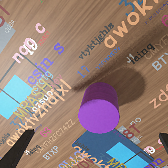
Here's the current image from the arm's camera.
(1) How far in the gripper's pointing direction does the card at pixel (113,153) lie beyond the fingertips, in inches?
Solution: 1.6 in
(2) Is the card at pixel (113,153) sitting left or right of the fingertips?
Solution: right
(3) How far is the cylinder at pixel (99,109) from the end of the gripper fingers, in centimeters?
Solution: 1.9 cm
